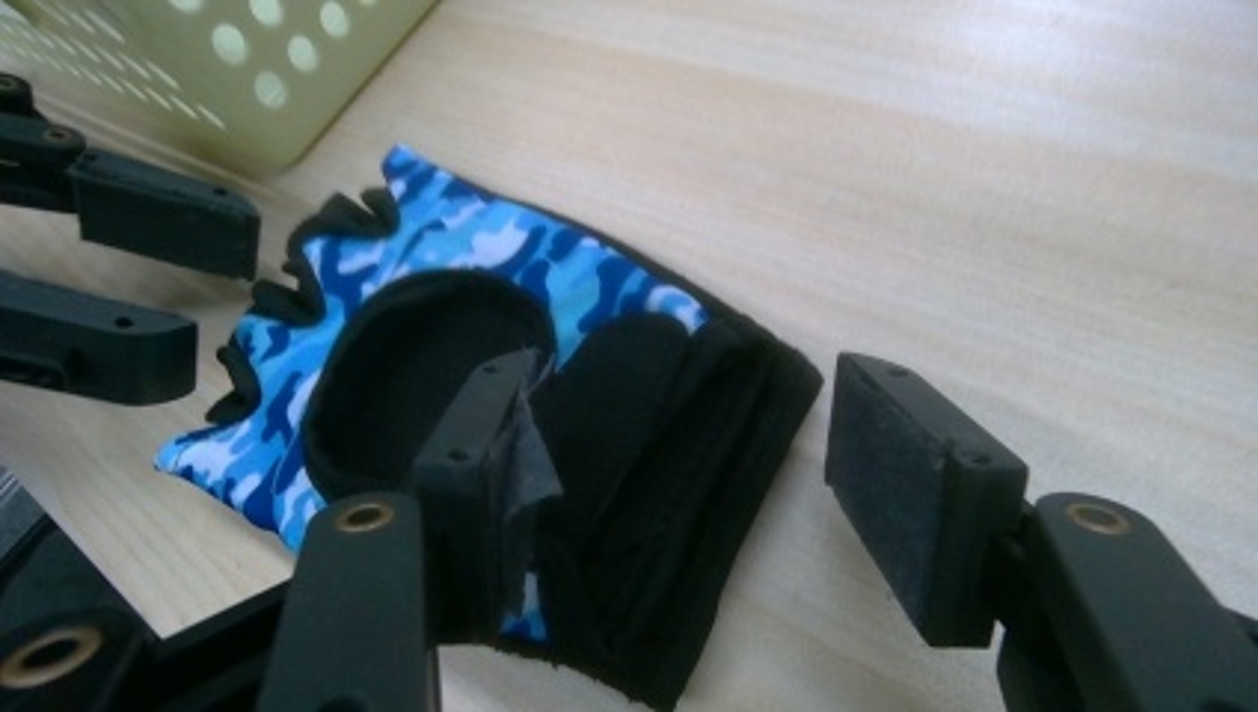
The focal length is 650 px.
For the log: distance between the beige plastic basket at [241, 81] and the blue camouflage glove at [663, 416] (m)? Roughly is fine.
~0.16 m
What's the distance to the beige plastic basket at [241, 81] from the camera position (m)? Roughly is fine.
~0.18 m
